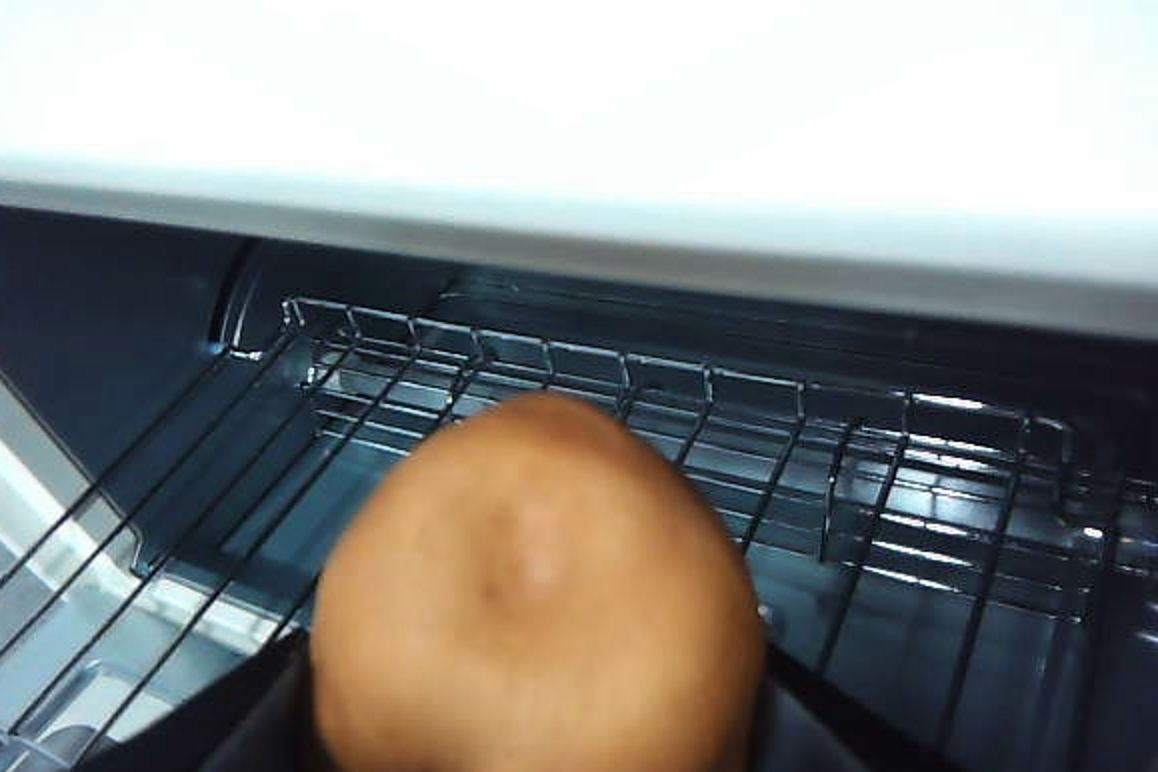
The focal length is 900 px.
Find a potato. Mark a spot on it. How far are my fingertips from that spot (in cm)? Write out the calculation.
Where the fingertips would meet: pixel (533, 650), depth: about 13.4 cm
Potato: pixel (531, 681), depth: about 9.4 cm
Forward = object depth - fingertip depth = 9.4 - 13.4 = -4.0 cm
Right of the fingertips: about 0.0 cm
Down from the fingertips: about -0.4 cm
Distance = sqrt(forward^2 + right^2 + down^2) = sqrt((-4.0)^2 + 0.0^2 + (-0.4)^2) = 4.0 cm
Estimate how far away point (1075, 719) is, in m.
0.217
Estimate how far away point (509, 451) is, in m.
0.108
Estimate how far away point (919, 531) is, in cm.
26.1
